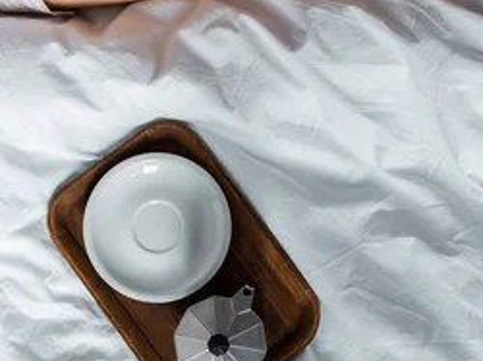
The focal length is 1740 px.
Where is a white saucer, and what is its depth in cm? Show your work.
Location: (157, 228)
Opposite edges: (138, 298), (176, 155)
Size in the image = √((176 − 138)² + (298 − 155)²) = 148 px
True size ≈ 13.3 cm
Depth = focal length × true size ÷ size in the image = 1740 × 13.3 ÷ 148 = 156.4 cm
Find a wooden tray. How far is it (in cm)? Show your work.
Location: (234, 271)
Opposite edges: (87, 170), (288, 360)
Size in the image = √((288 − 87)² + (360 − 170)²) = 277 px
True size ≈ 24.8 cm
Depth = focal length × true size ÷ size in the image = 1740 × 24.8 ÷ 277 = 155.8 cm
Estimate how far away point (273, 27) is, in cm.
161.1
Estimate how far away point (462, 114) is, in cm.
158.2
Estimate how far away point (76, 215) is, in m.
1.590
